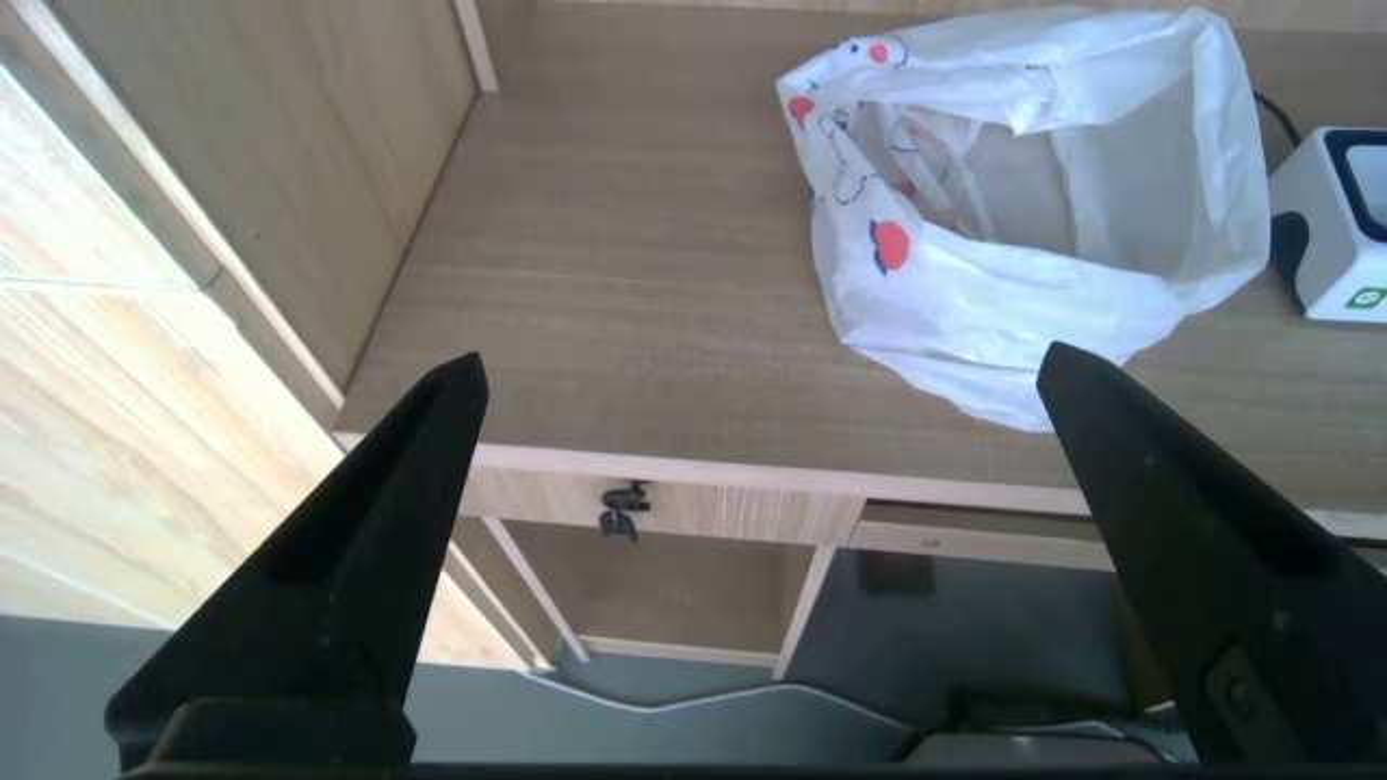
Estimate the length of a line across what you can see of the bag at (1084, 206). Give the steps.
Physical size ≈ 26.6 cm
Edge pixels: (815, 262), (1265, 170)
Size in pixels = √((1265 − 815)² + (262 − 170)²) = 459 px
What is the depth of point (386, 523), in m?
0.088
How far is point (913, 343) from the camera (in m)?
0.391
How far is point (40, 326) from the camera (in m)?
0.346
